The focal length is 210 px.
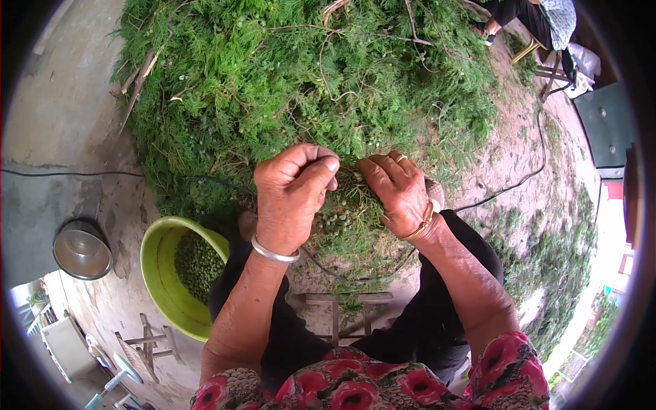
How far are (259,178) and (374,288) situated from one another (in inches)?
25.76

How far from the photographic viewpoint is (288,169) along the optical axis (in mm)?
198

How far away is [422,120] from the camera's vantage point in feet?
2.05

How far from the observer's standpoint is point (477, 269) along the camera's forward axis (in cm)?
21.1

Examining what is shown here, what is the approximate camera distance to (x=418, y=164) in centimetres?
67.0

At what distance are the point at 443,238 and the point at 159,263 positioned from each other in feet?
2.95

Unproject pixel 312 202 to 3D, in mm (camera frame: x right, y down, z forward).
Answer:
(-6, 5, 194)

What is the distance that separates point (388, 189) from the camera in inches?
8.58

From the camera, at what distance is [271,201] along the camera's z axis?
18.8 cm

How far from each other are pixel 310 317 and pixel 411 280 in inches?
15.87

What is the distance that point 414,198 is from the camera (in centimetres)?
22.1

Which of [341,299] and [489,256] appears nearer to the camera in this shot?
[489,256]

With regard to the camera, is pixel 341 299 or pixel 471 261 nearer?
pixel 471 261

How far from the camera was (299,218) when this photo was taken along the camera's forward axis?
18.9 cm

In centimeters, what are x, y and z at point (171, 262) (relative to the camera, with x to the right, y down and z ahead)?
(-60.7, 27.2, 67.9)

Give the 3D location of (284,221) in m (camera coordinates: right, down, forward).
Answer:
(-0.031, 0.023, 0.187)

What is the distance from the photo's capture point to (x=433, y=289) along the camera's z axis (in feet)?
1.09

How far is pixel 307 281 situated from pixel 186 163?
57.4 cm

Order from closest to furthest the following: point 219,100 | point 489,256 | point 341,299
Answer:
1. point 489,256
2. point 219,100
3. point 341,299

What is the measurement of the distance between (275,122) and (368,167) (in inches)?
19.67

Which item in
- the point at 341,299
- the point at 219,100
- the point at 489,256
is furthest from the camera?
the point at 341,299

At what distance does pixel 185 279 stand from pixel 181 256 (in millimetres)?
106

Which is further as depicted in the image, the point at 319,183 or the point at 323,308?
the point at 323,308
